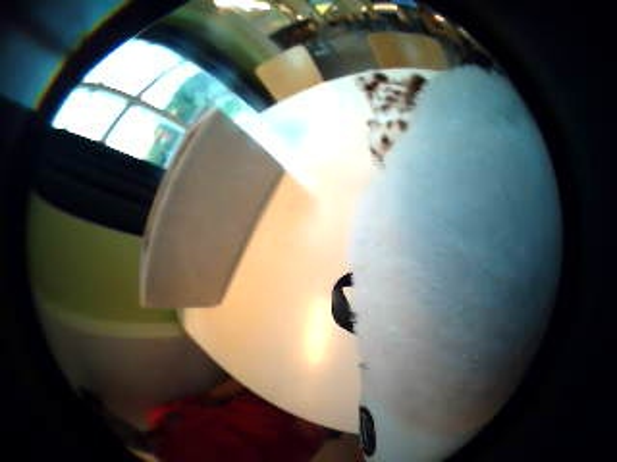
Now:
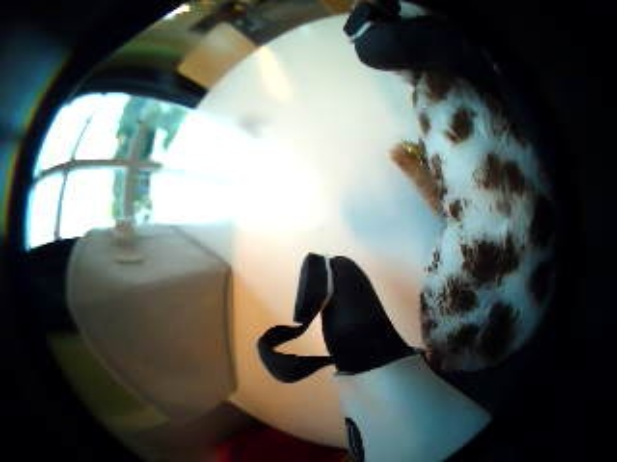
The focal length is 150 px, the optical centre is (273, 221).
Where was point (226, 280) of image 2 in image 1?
[274, 176]
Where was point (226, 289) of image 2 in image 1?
[272, 181]
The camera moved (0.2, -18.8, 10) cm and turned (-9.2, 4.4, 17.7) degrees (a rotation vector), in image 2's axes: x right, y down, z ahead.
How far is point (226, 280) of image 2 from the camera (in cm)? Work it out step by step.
Match in image 1: (274, 176)
Lens distortion: small
Corrected for the turn = (274, 176) rotated by (9.2, -4.4, -17.7) degrees = (244, 152)
Parallax in y = 152 − 280 = -128 px
Pixels from centre = 152 − 221 = -69 px
Depth = (focal length × move down − pixels from centre × move ahead) / parallax = (150 × (-18.8) − (-69) × 10) / (-128) = (-2820 − (-690)) / (-128) = -2130 / (-128) = 16.6 cm
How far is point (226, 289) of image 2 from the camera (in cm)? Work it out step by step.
Match in image 1: (272, 181)
Lens distortion: too large to triangulate
Estimated depth ≈ 15.6 cm
